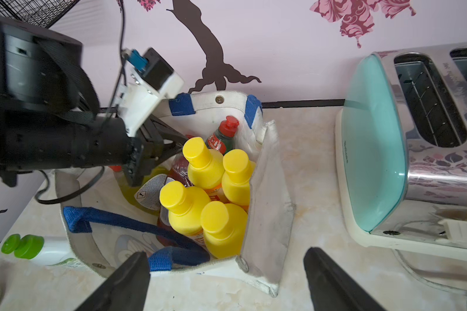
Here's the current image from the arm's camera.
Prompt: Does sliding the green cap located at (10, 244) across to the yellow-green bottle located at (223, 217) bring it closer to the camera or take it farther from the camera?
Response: Closer.

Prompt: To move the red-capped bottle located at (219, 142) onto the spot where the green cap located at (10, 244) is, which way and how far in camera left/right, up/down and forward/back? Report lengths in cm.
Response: Left 29.5 centimeters / down 13.9 centimeters / back 6.6 centimeters.

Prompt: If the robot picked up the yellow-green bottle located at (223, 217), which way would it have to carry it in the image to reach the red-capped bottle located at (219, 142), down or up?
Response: Up.

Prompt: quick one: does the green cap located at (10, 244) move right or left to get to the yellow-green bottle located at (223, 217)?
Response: Right.

